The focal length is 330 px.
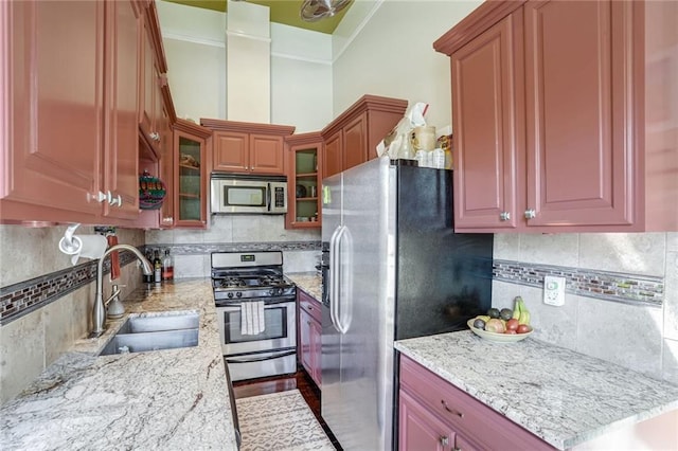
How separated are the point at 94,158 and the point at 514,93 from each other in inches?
57.5

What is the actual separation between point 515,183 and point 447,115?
3.13ft

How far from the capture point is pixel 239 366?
299cm

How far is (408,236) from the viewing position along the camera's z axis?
1612mm

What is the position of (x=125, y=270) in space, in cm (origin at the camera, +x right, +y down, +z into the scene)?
(-159, 34, 243)

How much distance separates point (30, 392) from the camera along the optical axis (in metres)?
1.05

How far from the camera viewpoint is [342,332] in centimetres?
202

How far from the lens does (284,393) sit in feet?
9.22

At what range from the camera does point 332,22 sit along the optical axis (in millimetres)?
3666

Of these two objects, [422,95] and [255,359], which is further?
[255,359]

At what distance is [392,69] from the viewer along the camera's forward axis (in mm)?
2711

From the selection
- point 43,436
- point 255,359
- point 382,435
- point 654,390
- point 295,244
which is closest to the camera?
point 43,436

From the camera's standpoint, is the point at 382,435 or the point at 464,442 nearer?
the point at 464,442

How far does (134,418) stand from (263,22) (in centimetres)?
377

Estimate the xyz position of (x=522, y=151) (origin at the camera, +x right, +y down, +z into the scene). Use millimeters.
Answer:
(728, -291, 1287)

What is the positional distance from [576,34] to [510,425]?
4.25ft

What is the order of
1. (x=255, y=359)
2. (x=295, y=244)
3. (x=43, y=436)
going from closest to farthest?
(x=43, y=436), (x=255, y=359), (x=295, y=244)

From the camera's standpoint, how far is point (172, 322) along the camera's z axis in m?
2.05

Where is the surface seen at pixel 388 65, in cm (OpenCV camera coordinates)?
(42, -137, 277)

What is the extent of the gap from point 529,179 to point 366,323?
104 centimetres

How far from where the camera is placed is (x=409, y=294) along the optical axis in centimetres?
162

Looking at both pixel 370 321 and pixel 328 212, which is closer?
pixel 370 321

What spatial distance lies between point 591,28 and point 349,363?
6.17 ft
